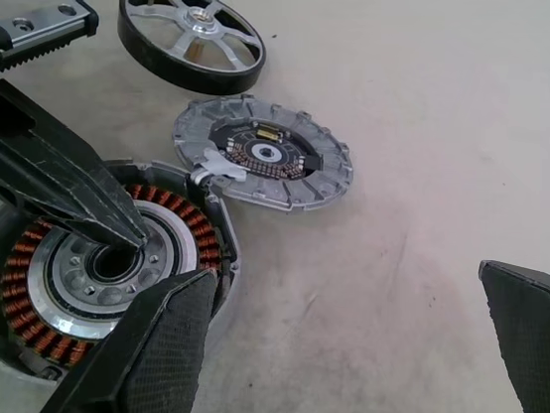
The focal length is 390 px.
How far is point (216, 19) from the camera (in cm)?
20.1
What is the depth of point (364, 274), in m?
0.160
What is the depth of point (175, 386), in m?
0.074
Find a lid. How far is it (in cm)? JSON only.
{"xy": [263, 153], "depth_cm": 16.0}
